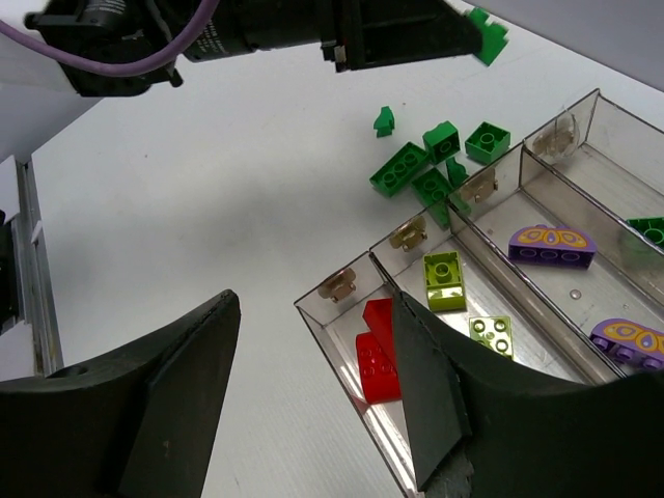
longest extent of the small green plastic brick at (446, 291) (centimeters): 5.2
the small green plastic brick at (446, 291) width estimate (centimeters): 3.2
